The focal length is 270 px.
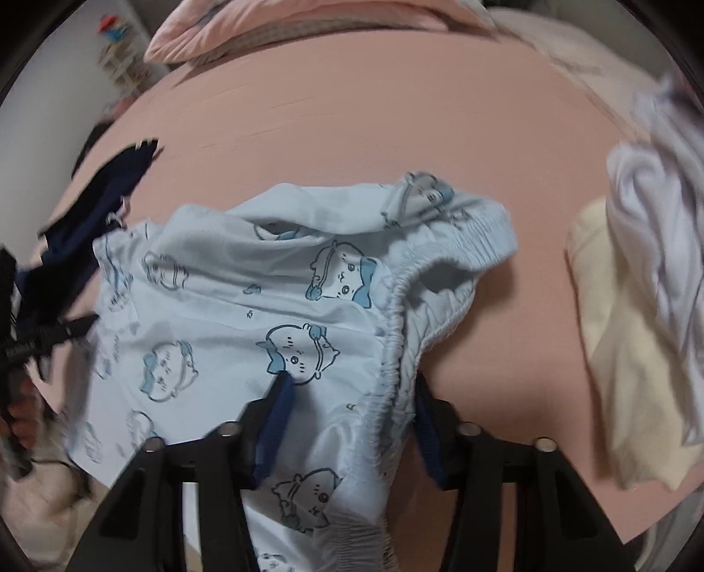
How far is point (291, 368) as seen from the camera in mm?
125

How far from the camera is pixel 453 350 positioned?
118 millimetres

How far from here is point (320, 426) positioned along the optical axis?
114 millimetres

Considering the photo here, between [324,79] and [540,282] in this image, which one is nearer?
[540,282]

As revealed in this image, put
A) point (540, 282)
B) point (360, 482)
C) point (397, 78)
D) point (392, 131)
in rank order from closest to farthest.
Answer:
1. point (360, 482)
2. point (540, 282)
3. point (392, 131)
4. point (397, 78)

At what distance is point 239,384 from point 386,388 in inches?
3.01

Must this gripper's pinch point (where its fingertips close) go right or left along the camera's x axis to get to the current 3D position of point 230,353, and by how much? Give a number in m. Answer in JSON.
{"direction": "left", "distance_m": 0.065}

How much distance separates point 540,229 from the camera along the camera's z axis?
0.422 feet

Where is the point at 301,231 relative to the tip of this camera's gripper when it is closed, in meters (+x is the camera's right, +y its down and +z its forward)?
(-0.027, -0.075, 0.006)

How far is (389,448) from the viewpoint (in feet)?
0.31

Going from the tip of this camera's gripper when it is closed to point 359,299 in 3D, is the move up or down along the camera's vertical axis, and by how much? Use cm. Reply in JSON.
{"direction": "up", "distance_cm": 3.9}

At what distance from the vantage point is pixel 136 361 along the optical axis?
14.2 cm

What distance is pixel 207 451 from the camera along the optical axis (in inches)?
2.52

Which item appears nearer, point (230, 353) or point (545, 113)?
point (230, 353)

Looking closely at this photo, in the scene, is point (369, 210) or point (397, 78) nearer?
point (369, 210)

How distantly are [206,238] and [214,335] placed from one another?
5.3 cm

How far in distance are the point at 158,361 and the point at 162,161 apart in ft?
0.90

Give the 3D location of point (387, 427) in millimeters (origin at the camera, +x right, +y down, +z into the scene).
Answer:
(14, 47, 96)

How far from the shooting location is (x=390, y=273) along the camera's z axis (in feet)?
0.41

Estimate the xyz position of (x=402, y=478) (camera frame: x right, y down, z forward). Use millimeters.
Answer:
(23, 78, 103)

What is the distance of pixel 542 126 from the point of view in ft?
0.53

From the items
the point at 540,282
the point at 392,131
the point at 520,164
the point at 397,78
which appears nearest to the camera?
the point at 540,282

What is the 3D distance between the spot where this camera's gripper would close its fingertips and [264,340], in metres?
0.05

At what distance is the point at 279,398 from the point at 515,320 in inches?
4.47

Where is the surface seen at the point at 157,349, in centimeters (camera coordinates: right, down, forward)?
(-12.6, 2.9, 14.2)

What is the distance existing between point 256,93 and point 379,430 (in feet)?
1.28

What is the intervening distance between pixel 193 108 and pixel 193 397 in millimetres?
457
